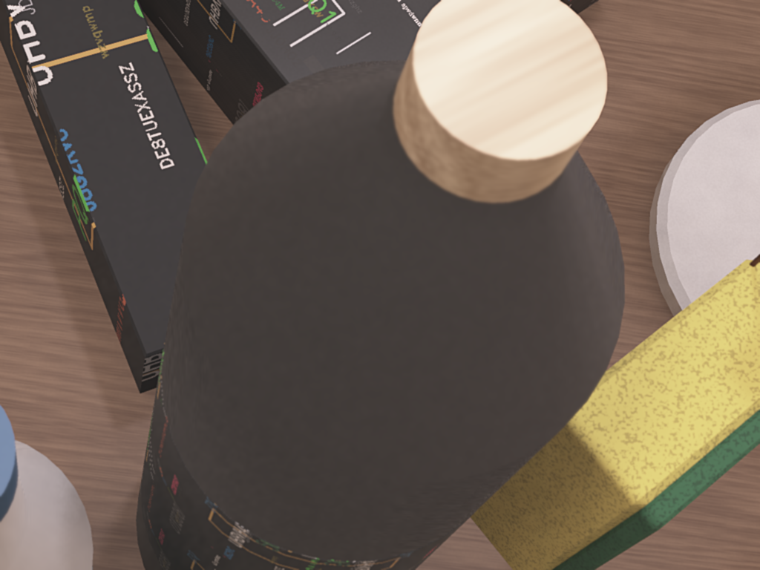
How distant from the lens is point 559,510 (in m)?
0.40

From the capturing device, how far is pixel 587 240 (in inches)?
11.22

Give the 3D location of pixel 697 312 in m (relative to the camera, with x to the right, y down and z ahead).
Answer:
(0.075, 0.007, 0.378)

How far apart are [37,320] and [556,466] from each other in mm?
221

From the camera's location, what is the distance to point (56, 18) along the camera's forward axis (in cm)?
53.2

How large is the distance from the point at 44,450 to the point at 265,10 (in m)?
0.16

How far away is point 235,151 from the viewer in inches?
11.96

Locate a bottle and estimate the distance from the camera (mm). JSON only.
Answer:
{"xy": [384, 300], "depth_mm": 270}

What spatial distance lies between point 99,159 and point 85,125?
0.042ft

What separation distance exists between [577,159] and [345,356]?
5.3cm

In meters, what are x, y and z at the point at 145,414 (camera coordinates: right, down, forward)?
(-0.078, 0.043, 0.531)

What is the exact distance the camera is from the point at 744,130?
0.60 metres

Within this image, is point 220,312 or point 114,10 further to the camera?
point 114,10

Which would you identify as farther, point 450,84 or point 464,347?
point 464,347

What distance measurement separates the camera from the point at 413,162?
9.85 inches

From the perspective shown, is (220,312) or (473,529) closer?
(220,312)

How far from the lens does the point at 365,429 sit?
0.29 meters

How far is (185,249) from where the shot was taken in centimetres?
30.4
